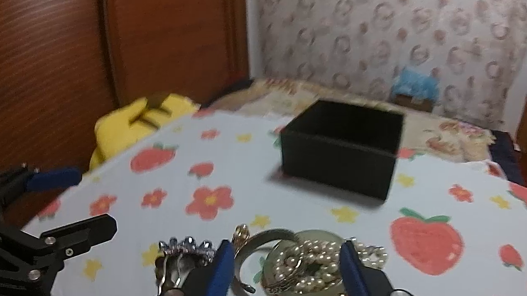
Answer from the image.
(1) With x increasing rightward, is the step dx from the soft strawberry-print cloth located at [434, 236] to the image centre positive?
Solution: no
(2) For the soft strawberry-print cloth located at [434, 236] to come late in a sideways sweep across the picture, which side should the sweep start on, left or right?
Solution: left
